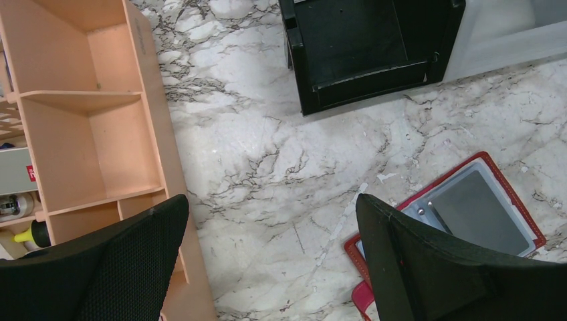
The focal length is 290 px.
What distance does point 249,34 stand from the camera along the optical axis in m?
0.271

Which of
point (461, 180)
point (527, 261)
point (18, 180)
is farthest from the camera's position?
point (461, 180)

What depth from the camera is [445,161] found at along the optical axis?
270 millimetres

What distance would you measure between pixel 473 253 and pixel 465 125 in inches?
9.38

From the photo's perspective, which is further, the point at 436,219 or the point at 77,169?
the point at 436,219

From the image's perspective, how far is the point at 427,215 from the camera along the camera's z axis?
263 millimetres

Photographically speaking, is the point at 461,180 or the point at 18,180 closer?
the point at 18,180

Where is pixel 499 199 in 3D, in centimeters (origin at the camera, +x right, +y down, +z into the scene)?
(19.1, 3.2, 25.7)

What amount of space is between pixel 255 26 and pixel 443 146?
0.209 m

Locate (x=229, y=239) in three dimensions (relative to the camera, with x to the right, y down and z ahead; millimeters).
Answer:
(-55, 71, 276)

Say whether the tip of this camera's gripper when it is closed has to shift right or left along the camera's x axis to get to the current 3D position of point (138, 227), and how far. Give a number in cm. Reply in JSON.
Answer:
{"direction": "left", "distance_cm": 4.3}

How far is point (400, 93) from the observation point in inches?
10.61

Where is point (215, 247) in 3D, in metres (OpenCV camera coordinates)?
(-0.068, 0.079, 0.277)

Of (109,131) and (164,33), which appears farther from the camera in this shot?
(164,33)

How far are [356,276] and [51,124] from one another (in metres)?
0.280

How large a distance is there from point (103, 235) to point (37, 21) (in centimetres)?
22.3

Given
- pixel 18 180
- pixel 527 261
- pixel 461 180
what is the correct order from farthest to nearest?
pixel 461 180, pixel 18 180, pixel 527 261

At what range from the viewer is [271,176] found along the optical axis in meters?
0.274

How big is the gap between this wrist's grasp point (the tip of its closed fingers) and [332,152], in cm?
13.6

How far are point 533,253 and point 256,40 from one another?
0.329 metres

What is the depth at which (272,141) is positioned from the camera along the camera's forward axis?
10.75 inches

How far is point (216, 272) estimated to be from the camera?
0.909ft

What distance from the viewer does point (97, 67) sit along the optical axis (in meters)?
0.272

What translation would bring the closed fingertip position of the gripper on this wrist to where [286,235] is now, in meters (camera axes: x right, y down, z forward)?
(0.007, 0.049, 0.126)

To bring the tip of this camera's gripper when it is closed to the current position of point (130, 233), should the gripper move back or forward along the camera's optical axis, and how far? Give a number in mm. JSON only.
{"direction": "back", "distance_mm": 56}

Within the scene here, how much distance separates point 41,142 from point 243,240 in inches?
6.81

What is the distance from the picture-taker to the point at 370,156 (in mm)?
271
